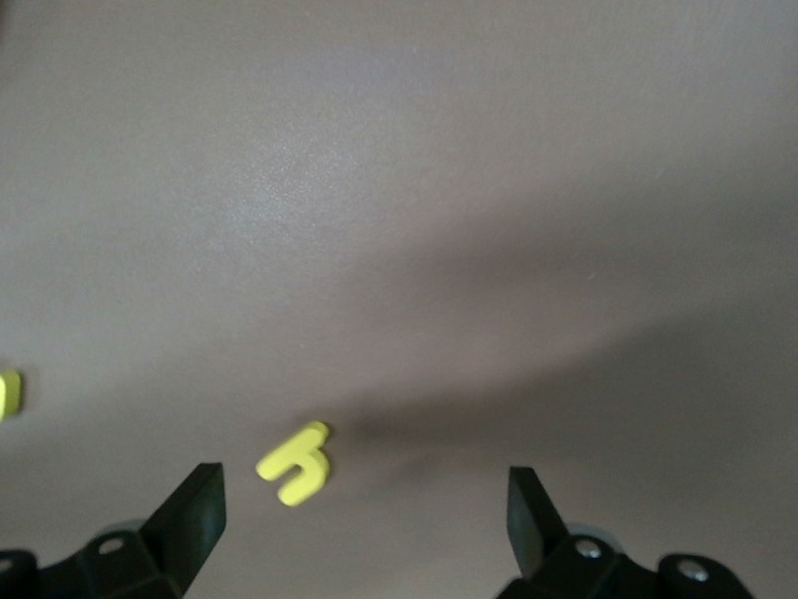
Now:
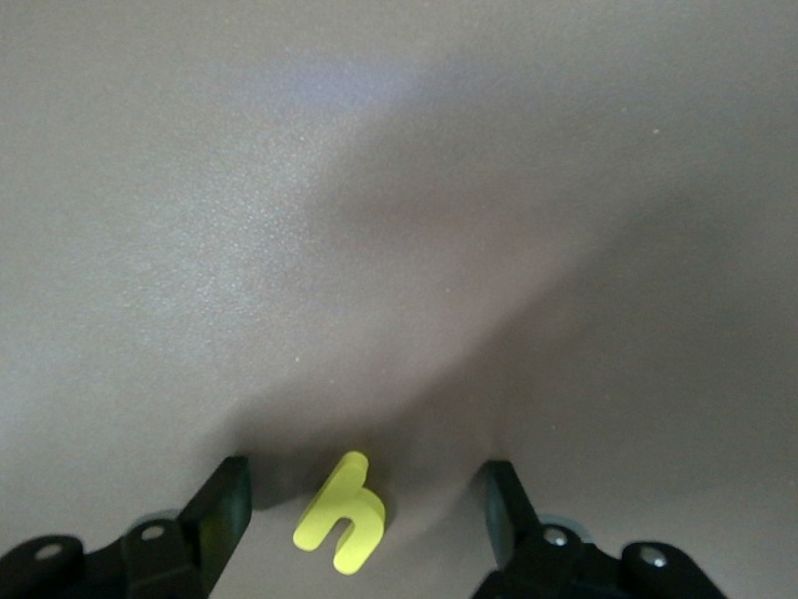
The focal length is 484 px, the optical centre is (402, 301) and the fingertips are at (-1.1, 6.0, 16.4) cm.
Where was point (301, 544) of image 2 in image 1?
[261, 474]
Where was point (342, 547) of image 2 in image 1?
[290, 485]
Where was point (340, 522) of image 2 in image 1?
[294, 467]
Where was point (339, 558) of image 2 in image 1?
[286, 493]
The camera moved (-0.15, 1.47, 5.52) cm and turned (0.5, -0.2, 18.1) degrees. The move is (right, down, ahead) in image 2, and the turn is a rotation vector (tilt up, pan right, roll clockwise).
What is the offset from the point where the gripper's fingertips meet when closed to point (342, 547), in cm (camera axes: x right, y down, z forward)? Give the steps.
Same point in image 1: (290, 485)
Lens distortion: small
Without the rotation = (290, 485) rotated by (-0.5, 0.2, -18.1) degrees = (355, 515)
Parallax in y = 515 - 547 = -32 px
Pixels from centre = 515 - 301 = 214 px
Depth = (focal length × move down - pixels from centre × move ahead) / parallax = (484 × 1.47 - 214 × 5.52) / (-32) = (711.48 - 1181.28) / (-32) = -469.8 / (-32) = 14.7 cm
Right of the camera = (x - centre x) × depth / focal length = (342 - 402) × 14.7 / 484 = -1.8 cm
Down from the camera = (y - centre y) × depth / focal length = (547 - 301) × 14.7 / 484 = 7.5 cm
Offset = (right, down, depth) - fingertips = (-1.8, 7.5, 14.7) - (-1.1, 6.0, 16.4) = (-0.7, 1.5, -1.7) cm
Between the fingers? maybe
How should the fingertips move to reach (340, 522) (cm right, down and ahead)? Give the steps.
Same point in image 1: (294, 467)
Lens distortion: small
Without the rotation = (294, 467) rotated by (-0.5, 0.2, -18.1) degrees = (353, 497)
Parallax in y = 497 - 522 = -25 px
Pixels from centre = 497 - 301 = 196 px
Depth = (focal length × move down - pixels from centre × move ahead) / parallax = (484 × 1.47 - 196 × 5.52) / (-25) = (711.48 - 1081.92) / (-25) = -370.44 / (-25) = 14.8 cm
Right of the camera = (x - centre x) × depth / focal length = (340 - 402) × 14.8 / 484 = -1.9 cm
Down from the camera = (y - centre y) × depth / focal length = (522 - 301) × 14.8 / 484 = 6.8 cm
Offset = (right, down, depth) - fingertips = (-1.9, 6.8, 14.8) - (-1.1, 6.0, 16.4) = (-0.8, 0.8, -1.6) cm
Between the fingers? yes
